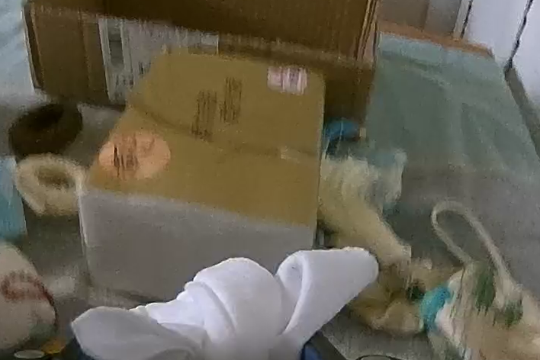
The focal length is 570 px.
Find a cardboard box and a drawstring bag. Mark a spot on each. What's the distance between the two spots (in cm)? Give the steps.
Cardboard box: at (205, 171), depth ≈ 23.0 cm
Drawstring bag: at (484, 312), depth ≈ 21.3 cm
Gap across the image ≈ 13.0 cm
Depth gap = 23.0 - 21.3 = 1.7 cm
Distance = √(gap across the image² + depth gap²) = √(13.0² + 1.7²) = 13.1 cm
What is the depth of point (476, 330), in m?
0.203
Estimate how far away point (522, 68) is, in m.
0.474
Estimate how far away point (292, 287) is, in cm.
13.6
